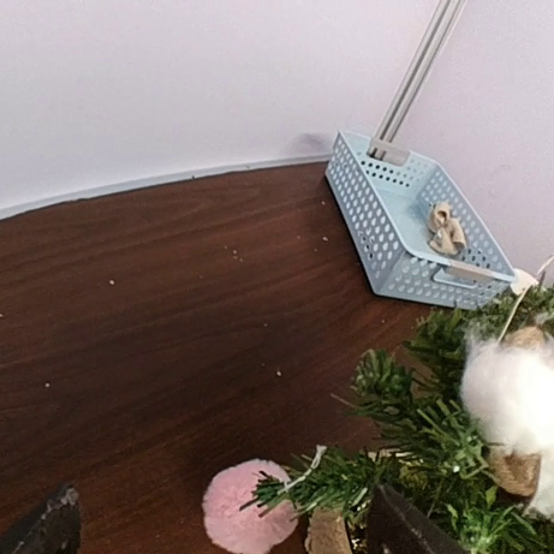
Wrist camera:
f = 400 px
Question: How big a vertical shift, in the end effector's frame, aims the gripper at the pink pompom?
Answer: 6.9 inches down.

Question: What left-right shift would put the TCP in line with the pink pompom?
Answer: 0.7 inches to the right.

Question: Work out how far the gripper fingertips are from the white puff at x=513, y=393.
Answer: 3.3 inches.

